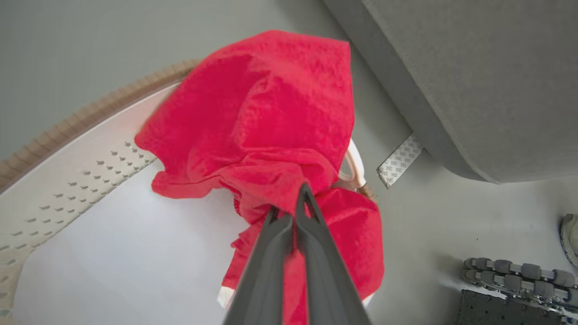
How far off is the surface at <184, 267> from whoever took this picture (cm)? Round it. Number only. 22
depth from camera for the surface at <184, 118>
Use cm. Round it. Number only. 17
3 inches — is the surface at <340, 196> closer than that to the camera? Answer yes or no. No.
